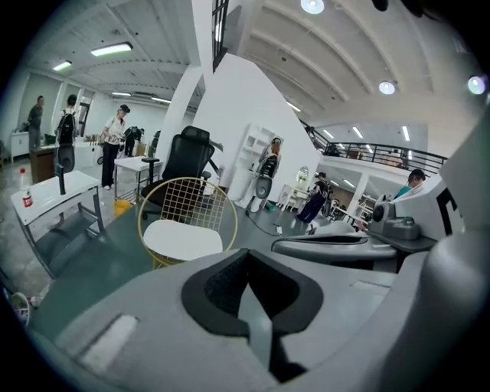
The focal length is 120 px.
Q: does the cushion @ (182, 239) sit further than 0.2 m away from the lens
(Y/N)
A: Y
Q: From this vantage point, how far off is the spot at pixel (280, 230) (m)?
A: 2.03 m
Q: hey which is further back, the spot at pixel (313, 113) or the spot at pixel (200, 148)
A: The spot at pixel (313, 113)
Q: Depth estimate for the spot at pixel (345, 162), please. Report lengths in m.
A: 3.69 m
Q: Please report the distance between the lens and the spot at pixel (186, 227). Report lengths in m.
A: 0.64 m
Q: Please estimate how far the spot at pixel (148, 207) lies from the cushion @ (182, 239). Report lengths in m.
A: 1.07 m
Q: what is distance of the spot at pixel (148, 207) to the camera
Report lengths in m.
A: 1.16 m
